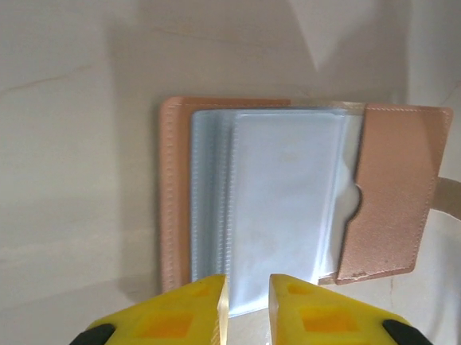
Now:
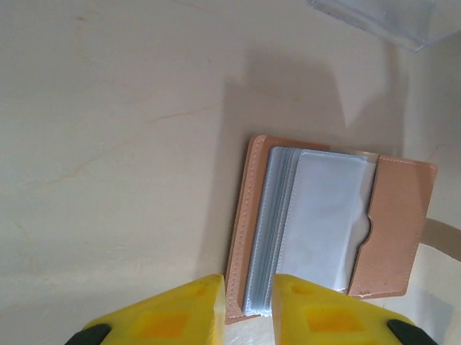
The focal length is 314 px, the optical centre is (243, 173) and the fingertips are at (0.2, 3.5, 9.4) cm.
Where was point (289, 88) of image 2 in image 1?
[214, 24]
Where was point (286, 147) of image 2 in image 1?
[216, 110]
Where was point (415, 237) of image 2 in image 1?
[423, 203]
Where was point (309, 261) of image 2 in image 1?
[273, 251]
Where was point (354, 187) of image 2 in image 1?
[330, 151]
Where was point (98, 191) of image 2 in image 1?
out of view
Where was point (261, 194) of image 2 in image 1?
[188, 175]
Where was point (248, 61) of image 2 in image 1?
out of view
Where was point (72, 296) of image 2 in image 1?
out of view
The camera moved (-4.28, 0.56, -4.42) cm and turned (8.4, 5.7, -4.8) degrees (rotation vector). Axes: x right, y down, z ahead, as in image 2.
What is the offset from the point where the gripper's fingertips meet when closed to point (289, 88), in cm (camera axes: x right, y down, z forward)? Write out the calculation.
Match in image 1: (214, 24)
Lens distortion: small
With the camera's turn undone = (214, 24) rotated by (-8.4, -5.7, 4.8) degrees = (195, 73)
Parallax in x = 195 - 289 = -94 px
Pixels from centre = 195 - 243 = -48 px
Depth = (focal length × move right - pixels from centre × move ahead) / parallax = (314 × (-4.28) - (-48) × (-4.42)) / (-94) = (-1343.92 - 212.16) / (-94) = -1556.08 / (-94) = 16.6 cm
Right of the camera = (x - centre x) × depth / focal length = (289 - 243) × 16.6 / 314 = 2.4 cm
Down from the camera = (y - centre y) × depth / focal length = (88 - 173) × 16.6 / 314 = -4.5 cm
From the fingertips = (right, down, depth) - fingertips = (2.4, -4.5, 16.6) - (0.2, 3.5, 9.4) = (2.2, -8.0, 7.2) cm
Between the fingers? no
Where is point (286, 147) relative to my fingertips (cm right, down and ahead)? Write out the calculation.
Match in image 1: (216, 110)
Lens distortion: small
With the camera's turn undone = (216, 110) rotated by (-8.4, -5.7, 4.8) degrees = (188, 153)
Parallax in x = 188 - 286 = -98 px
Pixels from centre = 188 - 243 = -55 px
Depth = (focal length × move right - pixels from centre × move ahead) / parallax = (314 × (-4.28) - (-55) × (-4.42)) / (-98) = (-1343.92 - 243.1) / (-98) = -1587.02 / (-98) = 16.2 cm
Right of the camera = (x - centre x) × depth / focal length = (286 - 243) × 16.2 / 314 = 2.2 cm
Down from the camera = (y - centre y) × depth / focal length = (147 - 173) × 16.2 / 314 = -1.3 cm
From the fingertips = (right, down, depth) - fingertips = (2.2, -1.3, 16.2) - (0.2, 3.5, 9.4) = (2.0, -4.8, 6.8) cm
Between the fingers? no
